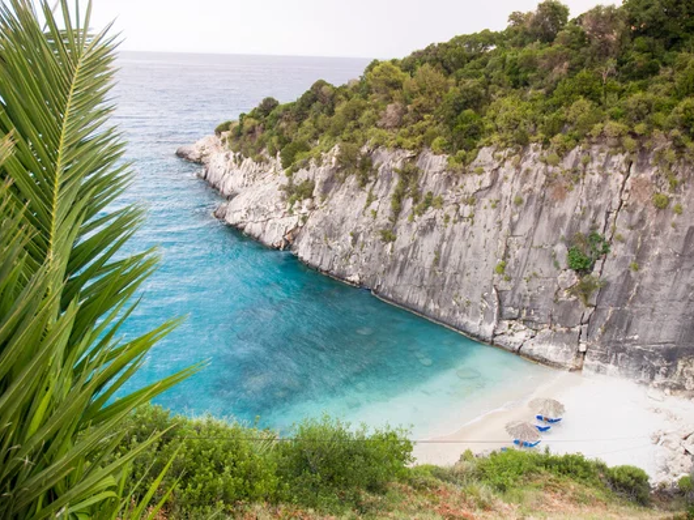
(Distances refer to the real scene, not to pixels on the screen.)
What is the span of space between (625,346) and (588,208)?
23.2ft

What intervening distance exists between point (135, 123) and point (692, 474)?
79966 mm

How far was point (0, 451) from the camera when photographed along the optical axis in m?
1.33

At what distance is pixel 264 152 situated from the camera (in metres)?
43.3

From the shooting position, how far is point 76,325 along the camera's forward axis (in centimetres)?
190

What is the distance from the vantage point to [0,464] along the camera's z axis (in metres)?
1.34

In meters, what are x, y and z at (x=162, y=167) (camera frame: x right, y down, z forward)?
(-21.88, -10.95, 54.79)

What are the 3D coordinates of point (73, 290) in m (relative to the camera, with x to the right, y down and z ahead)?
(-1.21, 0.14, 2.05)

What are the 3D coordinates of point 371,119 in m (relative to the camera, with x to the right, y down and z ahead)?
(1.84, -10.48, 34.66)

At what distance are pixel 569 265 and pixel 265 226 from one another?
22069 mm

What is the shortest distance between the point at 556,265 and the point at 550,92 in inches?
442

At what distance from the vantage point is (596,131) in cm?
2416

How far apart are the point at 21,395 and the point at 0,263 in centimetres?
38

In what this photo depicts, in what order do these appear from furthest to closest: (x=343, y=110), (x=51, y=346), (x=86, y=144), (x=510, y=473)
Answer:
1. (x=343, y=110)
2. (x=510, y=473)
3. (x=86, y=144)
4. (x=51, y=346)

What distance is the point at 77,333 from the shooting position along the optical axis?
1899 mm

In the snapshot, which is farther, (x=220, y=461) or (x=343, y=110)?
(x=343, y=110)

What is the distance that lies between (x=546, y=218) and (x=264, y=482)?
20812 mm

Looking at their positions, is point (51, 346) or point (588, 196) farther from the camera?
point (588, 196)

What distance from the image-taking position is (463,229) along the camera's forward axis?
27674 millimetres

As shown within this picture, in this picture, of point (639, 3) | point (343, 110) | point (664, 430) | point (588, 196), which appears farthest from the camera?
point (343, 110)

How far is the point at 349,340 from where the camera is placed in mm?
25584

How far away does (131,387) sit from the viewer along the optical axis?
20913 mm
